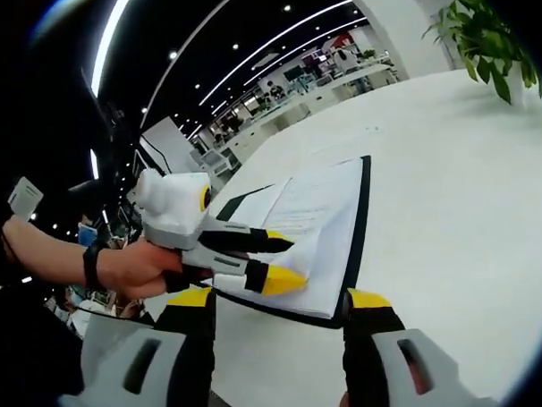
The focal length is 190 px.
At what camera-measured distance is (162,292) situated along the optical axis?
182 millimetres

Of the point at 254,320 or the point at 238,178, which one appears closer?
the point at 254,320

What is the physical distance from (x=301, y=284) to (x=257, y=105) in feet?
20.071

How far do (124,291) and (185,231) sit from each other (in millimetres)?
124

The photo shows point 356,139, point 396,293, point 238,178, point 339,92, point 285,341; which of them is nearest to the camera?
point 396,293

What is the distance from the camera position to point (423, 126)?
294mm

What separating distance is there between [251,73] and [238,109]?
1.349 m

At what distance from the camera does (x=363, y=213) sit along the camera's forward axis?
242mm

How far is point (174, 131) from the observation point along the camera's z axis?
430.0 centimetres

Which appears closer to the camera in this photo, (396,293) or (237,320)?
(396,293)

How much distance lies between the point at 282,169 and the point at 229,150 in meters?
2.990

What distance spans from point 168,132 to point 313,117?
4569 mm

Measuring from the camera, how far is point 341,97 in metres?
2.243

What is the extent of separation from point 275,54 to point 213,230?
22.347 ft

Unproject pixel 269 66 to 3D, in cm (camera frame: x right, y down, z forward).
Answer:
(-7.3, -453.5, 507.4)

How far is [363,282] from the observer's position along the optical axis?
0.559 ft

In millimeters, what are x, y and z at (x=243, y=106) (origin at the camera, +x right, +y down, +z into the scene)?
(-866, -3041, 5368)

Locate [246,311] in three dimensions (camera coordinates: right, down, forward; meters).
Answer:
(-0.036, 0.152, 0.235)

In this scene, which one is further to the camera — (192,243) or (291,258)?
(291,258)

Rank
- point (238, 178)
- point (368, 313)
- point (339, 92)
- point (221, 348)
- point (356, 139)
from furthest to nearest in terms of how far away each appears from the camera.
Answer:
point (339, 92) → point (238, 178) → point (356, 139) → point (221, 348) → point (368, 313)

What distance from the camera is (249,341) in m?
0.191

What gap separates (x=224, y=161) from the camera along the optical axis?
331.4cm

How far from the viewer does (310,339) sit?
154 millimetres
